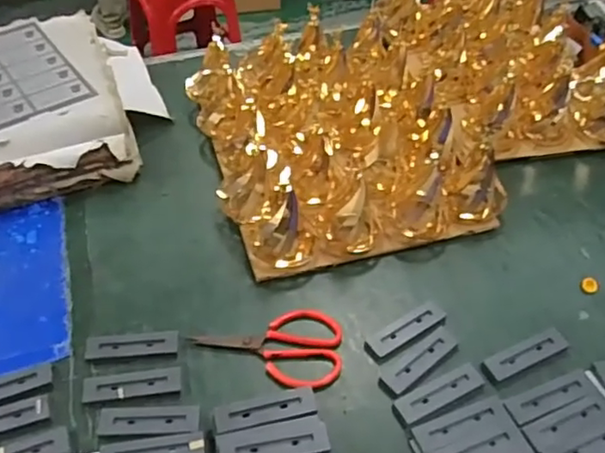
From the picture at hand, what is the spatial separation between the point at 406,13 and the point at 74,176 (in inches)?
26.75

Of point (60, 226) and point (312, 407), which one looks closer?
point (312, 407)

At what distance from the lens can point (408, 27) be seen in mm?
1133

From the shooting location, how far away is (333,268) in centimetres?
81.4

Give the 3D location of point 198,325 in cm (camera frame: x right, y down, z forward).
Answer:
(-12.9, 12.3, 73.1)

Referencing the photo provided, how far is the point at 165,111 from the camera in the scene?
3.322 ft

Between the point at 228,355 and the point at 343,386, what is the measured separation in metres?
0.141

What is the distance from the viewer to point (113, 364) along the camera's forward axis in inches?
27.33

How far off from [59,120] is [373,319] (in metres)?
0.539

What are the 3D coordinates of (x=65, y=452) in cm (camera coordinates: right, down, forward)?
(-25.2, 24.1, 62.5)

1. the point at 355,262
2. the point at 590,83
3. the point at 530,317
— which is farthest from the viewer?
the point at 590,83

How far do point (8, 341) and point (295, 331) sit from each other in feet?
1.141

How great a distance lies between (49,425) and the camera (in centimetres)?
64.0

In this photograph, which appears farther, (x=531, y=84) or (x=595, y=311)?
(x=531, y=84)

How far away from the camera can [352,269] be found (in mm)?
818

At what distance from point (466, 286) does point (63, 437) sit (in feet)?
1.679

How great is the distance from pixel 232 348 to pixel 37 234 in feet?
1.117

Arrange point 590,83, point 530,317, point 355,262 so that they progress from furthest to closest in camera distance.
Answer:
point 590,83, point 355,262, point 530,317

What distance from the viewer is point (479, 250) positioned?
0.823m

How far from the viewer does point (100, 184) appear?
2.936 feet

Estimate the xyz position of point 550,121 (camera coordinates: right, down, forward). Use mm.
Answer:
(395, -168, 955)

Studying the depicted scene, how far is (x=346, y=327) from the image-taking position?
73.5cm

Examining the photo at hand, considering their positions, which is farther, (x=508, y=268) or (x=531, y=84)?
(x=531, y=84)
